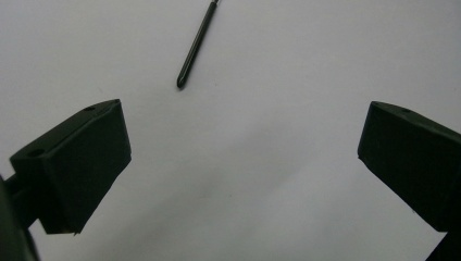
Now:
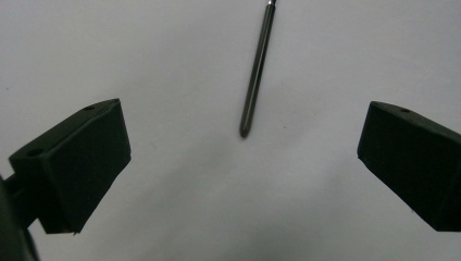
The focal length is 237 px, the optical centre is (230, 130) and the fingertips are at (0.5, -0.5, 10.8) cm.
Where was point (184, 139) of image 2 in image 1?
[126, 86]
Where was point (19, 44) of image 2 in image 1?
out of view
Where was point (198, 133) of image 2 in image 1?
[140, 82]
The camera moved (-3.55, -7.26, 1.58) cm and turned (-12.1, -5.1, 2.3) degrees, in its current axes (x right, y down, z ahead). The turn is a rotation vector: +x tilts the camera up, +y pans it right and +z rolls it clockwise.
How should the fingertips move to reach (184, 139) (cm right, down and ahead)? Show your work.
In image 1: (126, 86)
Lens distortion: small
Corrected for the turn = (126, 86) rotated by (12.1, 5.1, -2.3) degrees = (142, 38)
Disparity in y = 38 − 139 = -101 px
Pixels from centre = 38 − 130 = -92 px
Depth = (focal length × move down − pixels from centre × move ahead) ÷ disparity = (237 × (-7.26) − (-92) × 1.58) ÷ (-101) = (-1720.62 − (-145.36)) ÷ (-101) = -1575.26 ÷ (-101) = 15.6 cm
Right of the camera = (x − centre x) × depth ÷ focal length = (184 − 230) × 15.6 ÷ 237 = -3.0 cm
Down from the camera = (y − centre y) × depth ÷ focal length = (139 − 130) × 15.6 ÷ 237 = 0.6 cm
From the fingertips = (right, down, depth) − fingertips = (-3.0, 0.6, 15.6) − (0.5, -0.5, 10.8) = (-3.5, 1.1, 4.8) cm
Between the fingers? no
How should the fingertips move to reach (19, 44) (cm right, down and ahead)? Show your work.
In image 1: out of view, so can't triangulate
Depth by eye ≈ 17.0 cm
Right of the camera ≈ -15.3 cm
Down from the camera ≈ -6.3 cm
From the fingertips = (right, down, depth) − fingertips = (-15.3, -6.3, 17.0) − (0.5, -0.5, 10.8) = (-15.8, -5.8, 6.2) cm
Between the fingers? no
